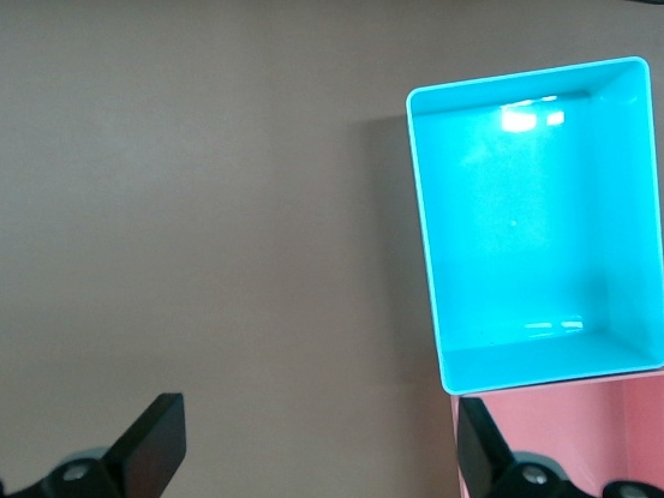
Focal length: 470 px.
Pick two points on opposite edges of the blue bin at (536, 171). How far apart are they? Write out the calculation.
Real size ~ 24.8 cm
Edges: (424, 241), (658, 211)
Size in the image = sqrt((658 - 424)**2 + (241 - 211)**2) = 236 px
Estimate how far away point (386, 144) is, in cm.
56.3
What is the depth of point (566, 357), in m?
0.523
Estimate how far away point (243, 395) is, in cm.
59.8
